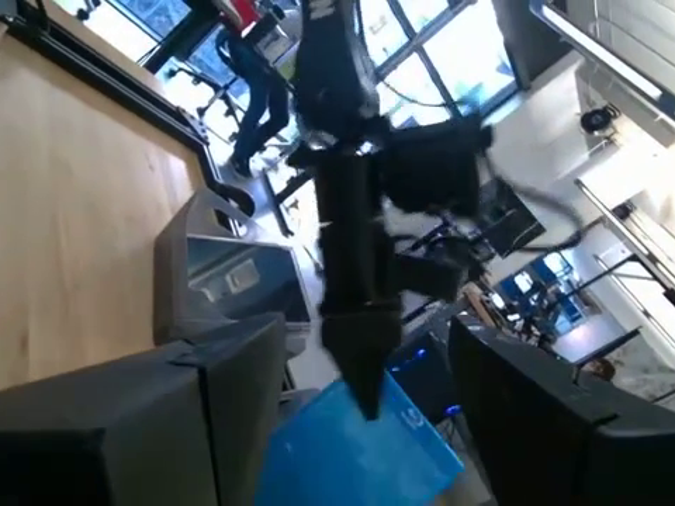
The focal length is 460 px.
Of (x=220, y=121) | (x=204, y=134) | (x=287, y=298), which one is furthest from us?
(x=220, y=121)

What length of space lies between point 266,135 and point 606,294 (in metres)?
3.023

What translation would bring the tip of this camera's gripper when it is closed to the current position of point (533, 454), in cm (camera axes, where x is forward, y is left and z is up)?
(-3.8, -2.2, -1.3)

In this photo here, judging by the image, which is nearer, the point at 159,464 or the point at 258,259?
the point at 159,464

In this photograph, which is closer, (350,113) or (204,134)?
(350,113)

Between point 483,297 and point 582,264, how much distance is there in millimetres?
1382

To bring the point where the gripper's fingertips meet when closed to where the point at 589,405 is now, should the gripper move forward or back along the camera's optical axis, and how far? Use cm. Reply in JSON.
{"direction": "back", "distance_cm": 4.6}

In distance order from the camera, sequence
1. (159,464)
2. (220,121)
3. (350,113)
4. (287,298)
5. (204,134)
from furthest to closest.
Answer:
(220,121) → (204,134) → (287,298) → (350,113) → (159,464)

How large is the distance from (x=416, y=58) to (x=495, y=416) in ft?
14.403

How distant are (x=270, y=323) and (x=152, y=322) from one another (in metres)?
0.384

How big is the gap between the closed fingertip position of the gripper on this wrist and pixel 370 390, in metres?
0.266

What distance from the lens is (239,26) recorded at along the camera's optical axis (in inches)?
90.46

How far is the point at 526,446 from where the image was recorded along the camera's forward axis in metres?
0.073

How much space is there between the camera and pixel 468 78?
4095mm

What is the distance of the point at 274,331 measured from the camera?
0.096m

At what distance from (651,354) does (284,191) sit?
3122mm

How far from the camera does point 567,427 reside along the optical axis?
2.47 inches

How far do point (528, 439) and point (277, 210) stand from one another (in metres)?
3.244

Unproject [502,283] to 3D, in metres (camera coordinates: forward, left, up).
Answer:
(3.832, -1.377, -0.252)

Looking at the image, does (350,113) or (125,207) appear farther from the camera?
(125,207)

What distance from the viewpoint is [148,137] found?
67.0 cm

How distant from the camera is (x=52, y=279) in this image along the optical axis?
0.375 metres

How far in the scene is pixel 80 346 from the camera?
0.359 m

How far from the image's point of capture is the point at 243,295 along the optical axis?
1.625 feet

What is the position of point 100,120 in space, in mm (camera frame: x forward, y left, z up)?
(590, 311, 174)

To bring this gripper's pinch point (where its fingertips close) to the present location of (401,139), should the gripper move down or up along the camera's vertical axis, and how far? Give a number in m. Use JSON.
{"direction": "up", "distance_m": 0.102}

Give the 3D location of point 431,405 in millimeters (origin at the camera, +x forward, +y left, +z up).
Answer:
(2817, -575, -941)
